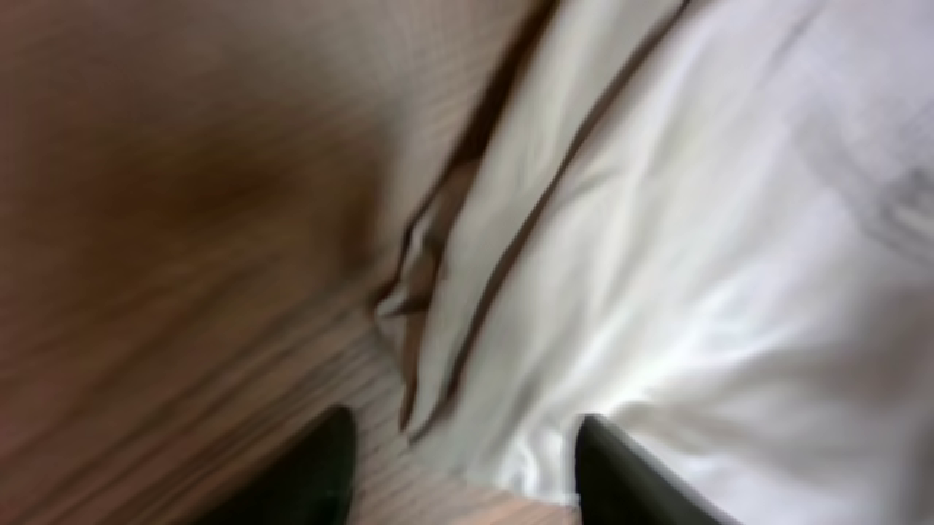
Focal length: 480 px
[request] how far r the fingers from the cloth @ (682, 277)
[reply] 11.7 cm
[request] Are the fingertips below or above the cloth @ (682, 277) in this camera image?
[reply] below
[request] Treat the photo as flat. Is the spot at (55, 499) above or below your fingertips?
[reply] below
